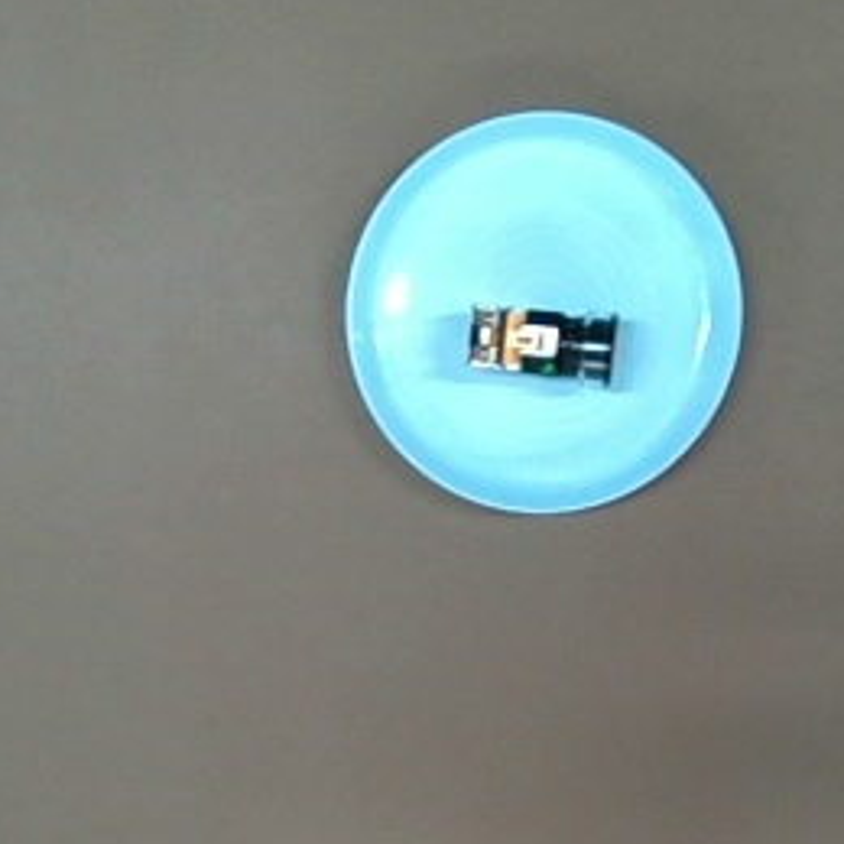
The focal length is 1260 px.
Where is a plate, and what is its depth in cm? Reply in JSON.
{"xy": [456, 426], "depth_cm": 61.6}
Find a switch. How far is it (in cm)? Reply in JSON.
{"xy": [540, 342], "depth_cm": 58.0}
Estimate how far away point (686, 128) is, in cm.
59.4
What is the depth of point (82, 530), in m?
0.637
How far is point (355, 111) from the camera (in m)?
0.599
